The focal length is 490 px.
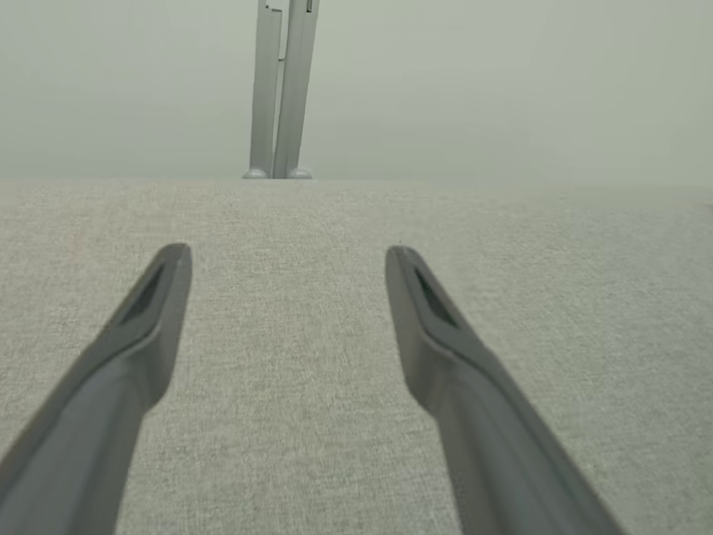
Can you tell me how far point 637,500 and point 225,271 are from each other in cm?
22.4

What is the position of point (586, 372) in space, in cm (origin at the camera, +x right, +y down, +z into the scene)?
(11.7, 5.4, 27.8)

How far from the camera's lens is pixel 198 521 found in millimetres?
175

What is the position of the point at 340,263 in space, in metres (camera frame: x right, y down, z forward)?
(-0.011, -0.003, 0.317)

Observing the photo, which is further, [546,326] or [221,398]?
[546,326]

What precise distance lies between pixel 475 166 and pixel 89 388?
2.770ft

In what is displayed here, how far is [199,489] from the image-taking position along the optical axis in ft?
0.602

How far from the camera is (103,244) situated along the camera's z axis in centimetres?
29.0

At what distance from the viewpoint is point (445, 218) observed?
15.83 inches

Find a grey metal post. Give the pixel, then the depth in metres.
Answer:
(298, 30), 0.636 metres

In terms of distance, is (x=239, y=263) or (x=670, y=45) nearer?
(x=239, y=263)

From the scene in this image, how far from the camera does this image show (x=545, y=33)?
0.749 metres

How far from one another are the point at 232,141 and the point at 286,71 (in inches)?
5.00

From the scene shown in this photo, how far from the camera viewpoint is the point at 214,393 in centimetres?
21.7

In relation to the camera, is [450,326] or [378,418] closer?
[450,326]

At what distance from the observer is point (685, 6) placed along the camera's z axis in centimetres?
79.2

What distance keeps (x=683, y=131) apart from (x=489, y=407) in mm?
1060

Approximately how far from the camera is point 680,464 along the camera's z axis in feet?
0.799
